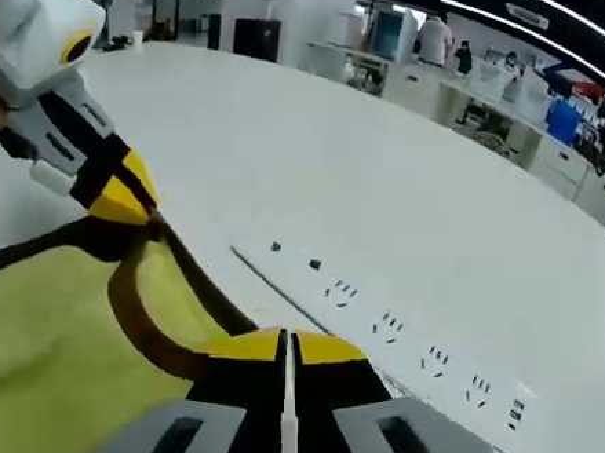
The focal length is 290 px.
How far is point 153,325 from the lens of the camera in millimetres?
151

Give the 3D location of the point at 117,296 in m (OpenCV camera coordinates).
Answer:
(-0.117, 0.048, 0.157)

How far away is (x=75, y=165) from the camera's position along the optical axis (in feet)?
0.472

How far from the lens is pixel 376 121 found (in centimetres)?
52.9

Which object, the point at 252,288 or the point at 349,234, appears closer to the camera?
the point at 252,288

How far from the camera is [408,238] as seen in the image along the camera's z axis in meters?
0.267

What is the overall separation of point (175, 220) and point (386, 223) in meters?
0.197

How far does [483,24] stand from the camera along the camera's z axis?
3722mm

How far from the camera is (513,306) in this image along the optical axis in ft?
0.702

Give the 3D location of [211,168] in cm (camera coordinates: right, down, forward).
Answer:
(-10.0, -6.3, 30.8)

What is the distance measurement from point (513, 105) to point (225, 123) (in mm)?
1919

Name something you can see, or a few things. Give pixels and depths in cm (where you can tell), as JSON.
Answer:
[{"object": "power strip", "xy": [405, 346], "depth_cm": 17.9}, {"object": "garment", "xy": [6, 353]}]

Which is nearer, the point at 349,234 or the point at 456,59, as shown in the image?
the point at 349,234

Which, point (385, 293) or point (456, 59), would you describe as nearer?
point (385, 293)

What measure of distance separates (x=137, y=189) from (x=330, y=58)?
300.0 centimetres

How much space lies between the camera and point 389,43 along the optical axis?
1680 millimetres

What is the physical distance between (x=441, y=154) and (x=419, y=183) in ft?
0.499

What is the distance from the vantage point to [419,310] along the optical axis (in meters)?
0.204
